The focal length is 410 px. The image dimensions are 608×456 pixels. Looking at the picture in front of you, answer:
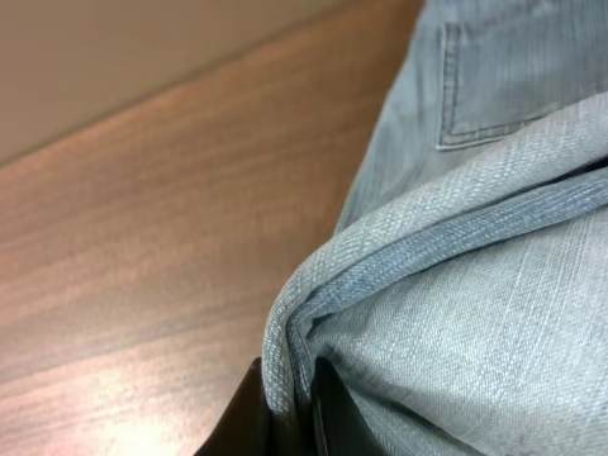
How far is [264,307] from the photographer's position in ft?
0.93

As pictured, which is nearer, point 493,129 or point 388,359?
point 388,359

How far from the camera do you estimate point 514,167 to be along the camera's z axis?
188mm

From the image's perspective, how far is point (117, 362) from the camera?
0.30 m

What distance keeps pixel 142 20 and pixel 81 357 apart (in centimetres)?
27.0

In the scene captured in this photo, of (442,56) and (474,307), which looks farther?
(442,56)

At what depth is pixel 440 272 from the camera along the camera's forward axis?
19.9 cm

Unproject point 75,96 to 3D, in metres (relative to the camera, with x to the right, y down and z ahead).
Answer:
(-0.212, -0.122, 0.375)

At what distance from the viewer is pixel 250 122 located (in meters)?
0.34

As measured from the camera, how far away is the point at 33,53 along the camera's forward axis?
326mm

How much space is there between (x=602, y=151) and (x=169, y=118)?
328 millimetres

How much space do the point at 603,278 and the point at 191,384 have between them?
24.8 centimetres

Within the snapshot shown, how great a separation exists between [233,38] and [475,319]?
1.001 feet

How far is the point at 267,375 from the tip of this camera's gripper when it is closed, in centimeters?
1.4

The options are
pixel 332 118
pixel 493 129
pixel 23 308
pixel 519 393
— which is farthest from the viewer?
pixel 23 308

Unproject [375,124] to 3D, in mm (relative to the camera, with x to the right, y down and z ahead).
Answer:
(54, -77, 308)

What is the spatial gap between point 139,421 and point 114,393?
0.03 metres

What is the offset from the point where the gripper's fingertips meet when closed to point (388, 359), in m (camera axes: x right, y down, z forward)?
(0.041, 0.027, 0.097)

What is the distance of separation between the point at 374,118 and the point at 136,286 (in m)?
0.23

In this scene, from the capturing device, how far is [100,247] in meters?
0.35

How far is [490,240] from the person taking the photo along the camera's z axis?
19.6 cm

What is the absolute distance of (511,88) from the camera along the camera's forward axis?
25.5cm

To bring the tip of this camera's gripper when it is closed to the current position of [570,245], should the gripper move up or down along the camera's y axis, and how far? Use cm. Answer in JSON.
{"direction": "up", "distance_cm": 2.6}

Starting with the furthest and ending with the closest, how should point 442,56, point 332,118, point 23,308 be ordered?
point 23,308 → point 332,118 → point 442,56

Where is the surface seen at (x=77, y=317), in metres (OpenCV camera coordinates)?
(-0.184, 0.073, 0.329)

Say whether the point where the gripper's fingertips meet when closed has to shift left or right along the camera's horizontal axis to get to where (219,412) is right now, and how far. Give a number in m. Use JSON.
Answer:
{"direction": "left", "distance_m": 0.054}
